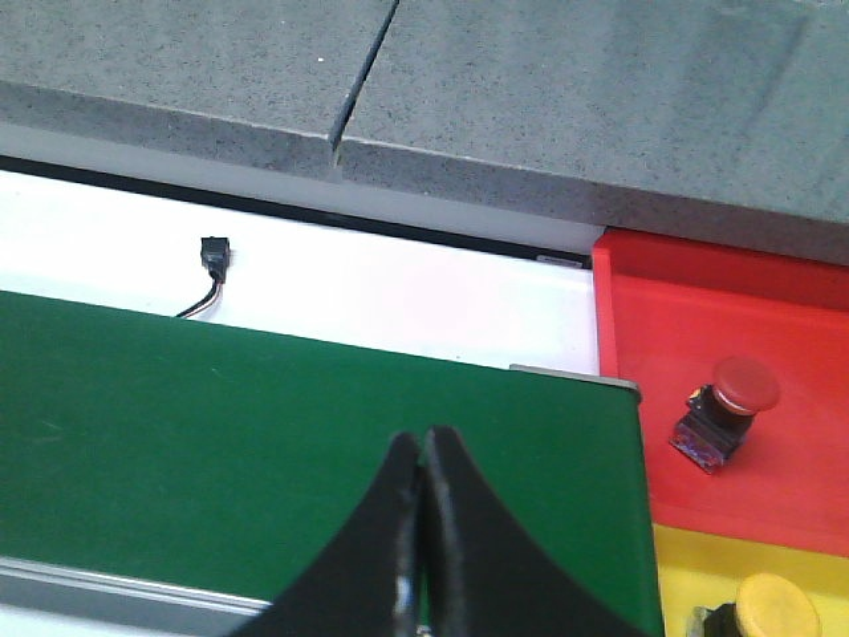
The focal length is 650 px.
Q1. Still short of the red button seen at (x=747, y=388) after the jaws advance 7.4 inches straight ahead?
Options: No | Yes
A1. Yes

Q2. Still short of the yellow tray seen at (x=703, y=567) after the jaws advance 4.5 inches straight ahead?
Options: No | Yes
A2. Yes

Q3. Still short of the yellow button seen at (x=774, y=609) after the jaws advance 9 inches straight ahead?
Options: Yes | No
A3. No

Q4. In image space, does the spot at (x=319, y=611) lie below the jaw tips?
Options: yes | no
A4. yes

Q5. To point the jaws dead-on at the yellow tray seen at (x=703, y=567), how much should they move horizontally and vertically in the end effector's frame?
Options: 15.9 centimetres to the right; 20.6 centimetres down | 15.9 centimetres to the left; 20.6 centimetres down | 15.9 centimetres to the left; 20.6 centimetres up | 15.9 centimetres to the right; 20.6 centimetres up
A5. 15.9 centimetres to the right; 20.6 centimetres down

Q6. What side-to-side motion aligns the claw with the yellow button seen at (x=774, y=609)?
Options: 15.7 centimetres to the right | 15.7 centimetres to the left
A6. 15.7 centimetres to the right

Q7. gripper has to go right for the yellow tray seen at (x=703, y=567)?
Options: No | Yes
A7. Yes

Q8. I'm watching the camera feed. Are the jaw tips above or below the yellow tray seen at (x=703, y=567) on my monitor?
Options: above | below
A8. above

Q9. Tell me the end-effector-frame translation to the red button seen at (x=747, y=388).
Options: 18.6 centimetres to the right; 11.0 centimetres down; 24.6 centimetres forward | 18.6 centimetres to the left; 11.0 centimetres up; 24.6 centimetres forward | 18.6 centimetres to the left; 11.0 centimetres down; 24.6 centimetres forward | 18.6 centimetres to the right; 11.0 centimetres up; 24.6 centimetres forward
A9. 18.6 centimetres to the right; 11.0 centimetres down; 24.6 centimetres forward

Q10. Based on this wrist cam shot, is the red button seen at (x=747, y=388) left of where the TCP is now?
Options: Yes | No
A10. No

